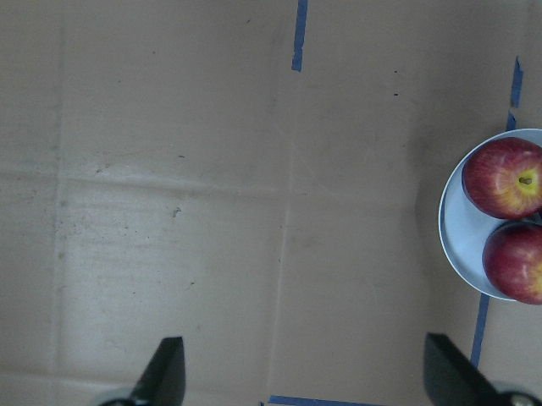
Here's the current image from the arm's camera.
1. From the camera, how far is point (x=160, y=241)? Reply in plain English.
Seen from the camera, point (x=160, y=241) lies at a depth of 43.2 centimeters.
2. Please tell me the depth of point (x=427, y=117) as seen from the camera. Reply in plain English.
The distance between the lens and point (x=427, y=117) is 41.8 centimeters.
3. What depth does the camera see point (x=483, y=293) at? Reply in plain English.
Point (x=483, y=293) is at a depth of 43.6 centimeters.
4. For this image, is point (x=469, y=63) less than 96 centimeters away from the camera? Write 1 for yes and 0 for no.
1
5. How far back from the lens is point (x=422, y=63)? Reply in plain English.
The picture puts point (x=422, y=63) at a depth of 41.3 centimeters.
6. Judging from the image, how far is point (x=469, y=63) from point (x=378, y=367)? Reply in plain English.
A string stretched from point (x=469, y=63) to point (x=378, y=367) would measure 34.9 centimeters.
